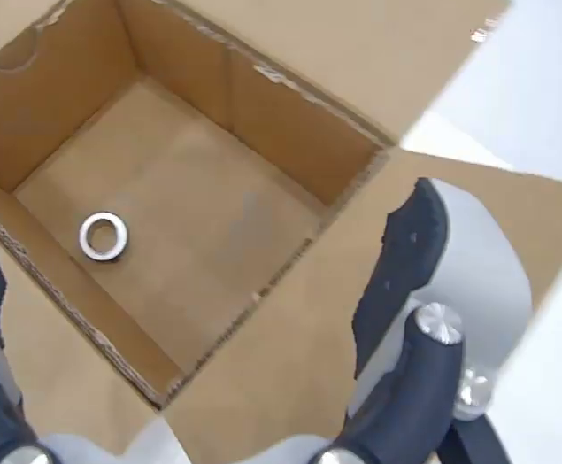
> Find the depth of point <282, 358>.
A: 16 cm
B: 25 cm
B: 25 cm
> Find the depth of point <146, 444>.
A: 39 cm
B: 63 cm
A: 39 cm
> Find the depth of point <72, 310>.
A: 26 cm
B: 13 cm
A: 26 cm
> Find the depth of point <19, 43>.
A: 260 cm
B: 32 cm
C: 129 cm
D: 64 cm
B: 32 cm
> Find the depth of point <73, 447>.
A: 6 cm
B: 4 cm
A: 6 cm
> Find the depth of point <482, 271>.
A: 17 cm
B: 9 cm
B: 9 cm
> How far is point <188, 7> from me, looking through this camera?
A: 32 cm
B: 61 cm
A: 32 cm
